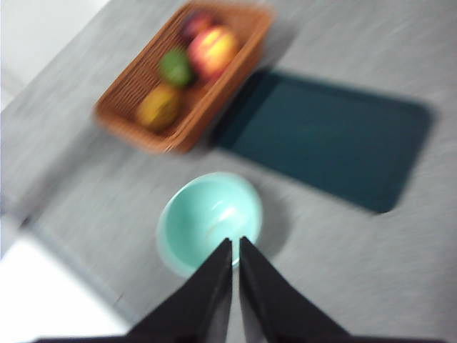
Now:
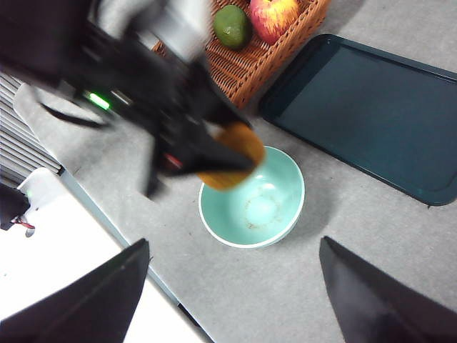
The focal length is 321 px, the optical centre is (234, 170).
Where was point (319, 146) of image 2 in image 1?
[272, 169]
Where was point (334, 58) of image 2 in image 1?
[277, 88]
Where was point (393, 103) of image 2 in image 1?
[333, 123]
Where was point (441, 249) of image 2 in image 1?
[390, 251]
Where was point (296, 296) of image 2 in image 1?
hidden
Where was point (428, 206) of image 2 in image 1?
[374, 213]
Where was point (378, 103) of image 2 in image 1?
[319, 125]
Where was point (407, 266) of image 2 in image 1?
[363, 272]
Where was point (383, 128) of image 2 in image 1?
[327, 146]
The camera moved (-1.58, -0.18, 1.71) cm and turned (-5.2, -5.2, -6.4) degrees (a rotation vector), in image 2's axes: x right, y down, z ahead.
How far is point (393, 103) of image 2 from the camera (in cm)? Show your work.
Same point in image 1: (333, 123)
Lens distortion: small
Corrected for the turn = (333, 123) rotated by (5.2, 5.2, 6.4) degrees = (374, 104)
Parallax in x = 374 - 393 = -19 px
Pixels from centre = 374 - 234 = 140 px
Depth = (focal length · move right - pixels from centre · move ahead) / parallax = (321 · (-1.58) - 140 · 1.71) / (-19) = (-507.18 - 239.4) / (-19) = -746.58 / (-19) = 39.3 cm
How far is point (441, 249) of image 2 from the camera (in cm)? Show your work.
Same point in image 1: (390, 251)
Lens distortion: small
Corrected for the turn = (390, 251) rotated by (5.2, 5.2, 6.4) degrees = (415, 243)
Parallax in x = 415 - 441 = -26 px
Pixels from centre = 415 - 234 = 181 px
Depth = (focal length · move right - pixels from centre · move ahead) / parallax = (321 · (-1.58) - 181 · 1.71) / (-26) = (-507.18 - 309.51) / (-26) = -816.69 / (-26) = 31.4 cm
